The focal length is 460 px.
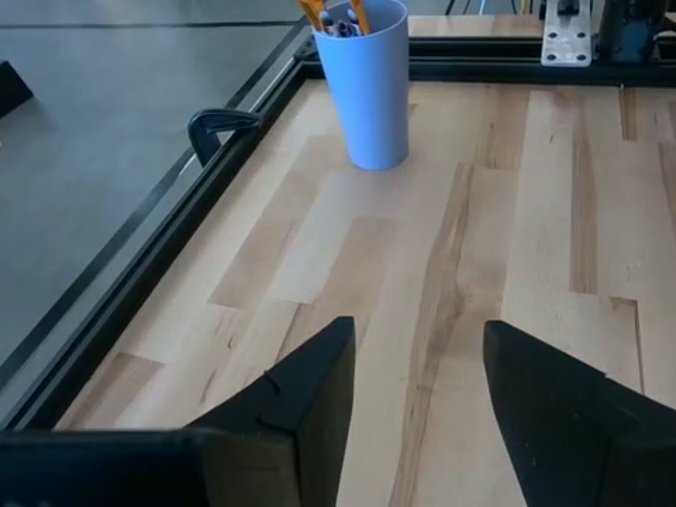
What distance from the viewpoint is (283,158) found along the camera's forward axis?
0.473 metres

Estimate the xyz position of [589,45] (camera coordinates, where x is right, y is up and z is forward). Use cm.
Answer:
(27.2, 22.5, 46.9)

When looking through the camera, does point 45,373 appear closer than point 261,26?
Yes

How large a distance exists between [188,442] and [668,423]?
59 millimetres

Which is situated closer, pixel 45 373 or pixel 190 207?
pixel 45 373

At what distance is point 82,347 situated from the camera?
1.096 feet

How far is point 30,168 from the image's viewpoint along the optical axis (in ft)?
7.425

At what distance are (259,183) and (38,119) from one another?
269.0 cm

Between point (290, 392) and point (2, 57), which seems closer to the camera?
point (290, 392)

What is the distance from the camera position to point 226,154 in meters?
0.470

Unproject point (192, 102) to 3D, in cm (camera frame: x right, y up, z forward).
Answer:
(-74.1, 77.8, 241.7)

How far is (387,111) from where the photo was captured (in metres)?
0.388

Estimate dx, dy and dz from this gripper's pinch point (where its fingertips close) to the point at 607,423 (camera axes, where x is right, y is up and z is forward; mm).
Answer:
(16, -3, -51)

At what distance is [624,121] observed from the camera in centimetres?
41.3

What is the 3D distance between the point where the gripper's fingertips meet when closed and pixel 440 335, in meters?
0.205

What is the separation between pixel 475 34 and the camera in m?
0.562

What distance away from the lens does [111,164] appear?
216.0 cm

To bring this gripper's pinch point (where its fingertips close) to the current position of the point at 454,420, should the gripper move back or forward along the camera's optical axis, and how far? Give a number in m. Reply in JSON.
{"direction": "forward", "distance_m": 0.156}

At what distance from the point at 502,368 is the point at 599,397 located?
2.7 cm

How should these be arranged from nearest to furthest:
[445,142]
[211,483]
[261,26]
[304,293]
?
[211,483], [304,293], [445,142], [261,26]

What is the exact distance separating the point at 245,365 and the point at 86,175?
2.139 metres

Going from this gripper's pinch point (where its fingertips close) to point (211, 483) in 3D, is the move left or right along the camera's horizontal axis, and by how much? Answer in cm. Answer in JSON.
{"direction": "left", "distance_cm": 3.0}

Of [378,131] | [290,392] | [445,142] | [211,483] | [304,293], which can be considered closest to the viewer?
[211,483]

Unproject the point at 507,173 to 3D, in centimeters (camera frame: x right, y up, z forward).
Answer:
(15.2, 7.1, 39.7)

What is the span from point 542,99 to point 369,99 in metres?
0.210

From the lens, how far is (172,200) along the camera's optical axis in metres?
1.891

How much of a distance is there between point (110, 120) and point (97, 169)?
42.4cm
